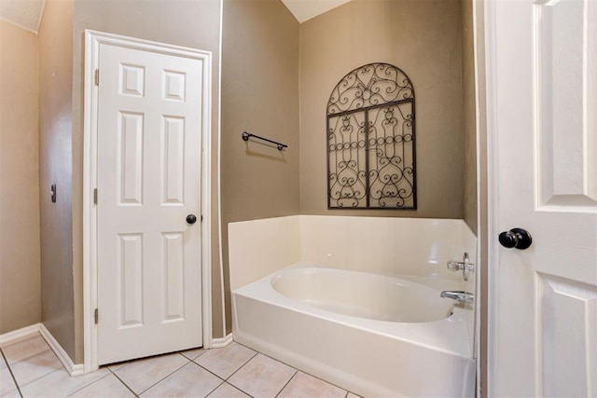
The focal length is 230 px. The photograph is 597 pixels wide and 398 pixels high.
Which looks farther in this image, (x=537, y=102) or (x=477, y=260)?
(x=477, y=260)

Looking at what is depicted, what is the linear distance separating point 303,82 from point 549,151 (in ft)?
6.97

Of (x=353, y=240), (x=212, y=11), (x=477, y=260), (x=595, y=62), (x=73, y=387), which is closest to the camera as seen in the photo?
(x=595, y=62)

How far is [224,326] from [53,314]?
1.15m

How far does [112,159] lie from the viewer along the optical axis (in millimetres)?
1365

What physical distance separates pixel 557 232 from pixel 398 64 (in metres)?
1.73

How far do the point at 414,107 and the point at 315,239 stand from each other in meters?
1.40

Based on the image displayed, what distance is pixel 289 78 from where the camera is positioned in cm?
228

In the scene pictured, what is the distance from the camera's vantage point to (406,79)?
1870 mm

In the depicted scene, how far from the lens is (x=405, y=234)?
1.85 metres

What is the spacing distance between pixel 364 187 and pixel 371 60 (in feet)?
3.64

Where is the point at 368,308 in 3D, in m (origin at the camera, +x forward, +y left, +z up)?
(1.83, -0.55, -0.85)

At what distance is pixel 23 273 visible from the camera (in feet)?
5.74

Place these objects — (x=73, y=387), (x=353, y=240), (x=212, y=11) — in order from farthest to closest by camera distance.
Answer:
1. (x=353, y=240)
2. (x=212, y=11)
3. (x=73, y=387)

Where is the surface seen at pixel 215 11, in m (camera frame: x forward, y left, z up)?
(1.58, 0.56, 1.27)

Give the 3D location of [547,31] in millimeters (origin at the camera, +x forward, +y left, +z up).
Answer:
(669, -710, 479)

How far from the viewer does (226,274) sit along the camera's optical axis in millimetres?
1632

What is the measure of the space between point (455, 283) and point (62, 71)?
2.88 meters

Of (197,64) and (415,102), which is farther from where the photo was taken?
(415,102)

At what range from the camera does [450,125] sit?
1.71 m

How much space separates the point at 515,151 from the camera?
0.73 meters

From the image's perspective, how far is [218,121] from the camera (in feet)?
5.19

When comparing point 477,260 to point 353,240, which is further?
point 353,240
